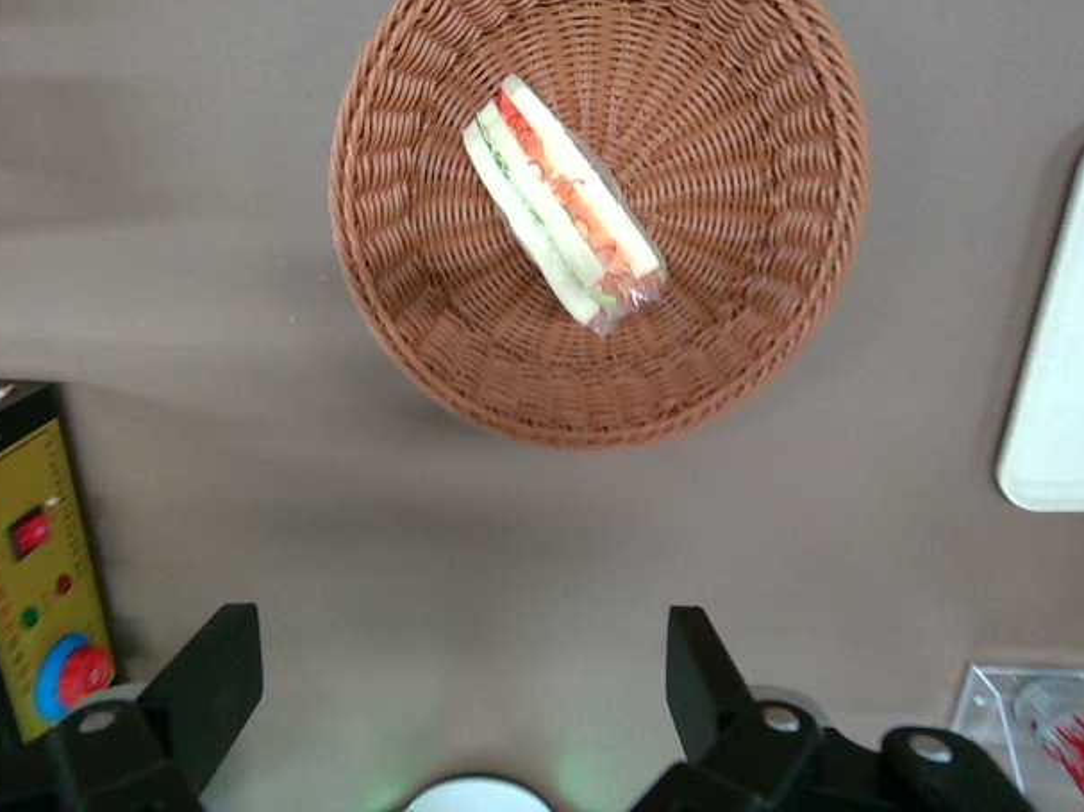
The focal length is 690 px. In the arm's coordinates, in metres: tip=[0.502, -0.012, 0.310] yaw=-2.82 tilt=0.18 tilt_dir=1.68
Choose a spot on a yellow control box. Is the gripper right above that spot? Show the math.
Yellow control box: pixel (27, 580)
Where the gripper would land: (515, 318)
Error right in the image ~ -0.323 m
Error up in the image ~ -0.161 m
Image right, in the arm's axes = (cos(yaw), sin(yaw)) = (cos(-2.82), sin(-2.82)) = (-0.949, -0.316)
Image up, in the arm's axes = (-sin(yaw), cos(yaw)) = (0.316, -0.949)
Move = error right * image right + error up * image up = -0.323 * (-0.949, -0.316) + (-0.161) * (0.316, -0.949) = (0.256, 0.255) m
New position = tip + move = (0.502, -0.012) + (0.256, 0.255) = (0.758, 0.243) m
Distance to move = sqrt(0.256**2 + 0.255**2) = 0.361 m
Lined up (within 0.02 m)? 0.361 >= 0.02, so no
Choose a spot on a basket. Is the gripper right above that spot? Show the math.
Basket: pixel (749, 313)
Where the gripper would land: (515, 318)
Error right in the image ~ 0.145 m
Error up in the image ~ 0.005 m
Image right, in the arm's axes = (cos(yaw), sin(yaw)) = (cos(-2.82), sin(-2.82)) = (-0.949, -0.316)
Image up, in the arm's axes = (-sin(yaw), cos(yaw)) = (0.316, -0.949)
Move = error right * image right + error up * image up = 0.145 * (-0.949, -0.316) + 0.005 * (0.316, -0.949) = (-0.136, -0.051) m
New position = tip + move = (0.502, -0.012) + (-0.136, -0.051) = (0.366, -0.063) m
Distance to move = sqrt((-0.136)**2 + (-0.051)**2) = 0.145 m
Lined up (within 0.02 m)? 0.145 >= 0.02, so no
